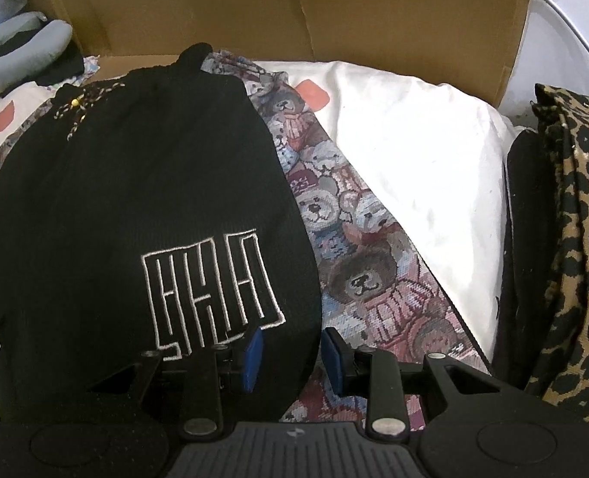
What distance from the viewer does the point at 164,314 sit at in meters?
0.19

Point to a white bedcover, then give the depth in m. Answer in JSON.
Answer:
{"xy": [413, 156], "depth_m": 0.241}

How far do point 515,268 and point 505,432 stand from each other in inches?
6.58

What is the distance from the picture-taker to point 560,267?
5.00 inches

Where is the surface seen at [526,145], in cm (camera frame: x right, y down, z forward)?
(19.8, -8.3, 21.3)

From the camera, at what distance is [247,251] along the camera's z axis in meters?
0.20

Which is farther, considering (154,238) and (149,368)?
(154,238)

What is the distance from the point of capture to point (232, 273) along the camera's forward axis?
0.20m

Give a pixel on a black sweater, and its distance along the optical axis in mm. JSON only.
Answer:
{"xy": [128, 207], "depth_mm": 237}

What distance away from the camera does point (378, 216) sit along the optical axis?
0.21m

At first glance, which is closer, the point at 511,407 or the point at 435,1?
the point at 511,407

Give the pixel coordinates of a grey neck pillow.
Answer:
(20,52)

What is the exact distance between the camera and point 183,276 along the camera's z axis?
19.9cm

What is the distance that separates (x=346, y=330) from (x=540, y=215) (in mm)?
153

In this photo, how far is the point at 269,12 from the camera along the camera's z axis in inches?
13.18

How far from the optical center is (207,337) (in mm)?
177

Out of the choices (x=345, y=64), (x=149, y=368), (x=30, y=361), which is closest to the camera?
(x=149, y=368)

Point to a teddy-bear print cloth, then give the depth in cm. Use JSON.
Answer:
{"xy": [357, 268], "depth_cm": 18.9}

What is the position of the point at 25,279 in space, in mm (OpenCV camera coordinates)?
(-242, 32, 210)

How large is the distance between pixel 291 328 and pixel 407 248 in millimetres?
84

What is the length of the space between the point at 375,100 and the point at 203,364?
0.920ft

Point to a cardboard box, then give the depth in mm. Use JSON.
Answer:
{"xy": [344, 13], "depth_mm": 285}
